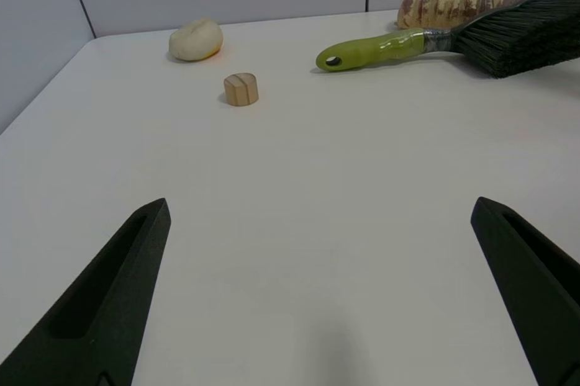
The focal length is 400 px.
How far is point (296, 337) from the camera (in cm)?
20.4
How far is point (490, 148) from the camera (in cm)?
31.4
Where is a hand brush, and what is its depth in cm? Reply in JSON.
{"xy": [526, 36], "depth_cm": 37.4}
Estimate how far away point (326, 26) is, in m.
0.554
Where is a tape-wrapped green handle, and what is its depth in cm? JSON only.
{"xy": [404, 44], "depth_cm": 42.5}
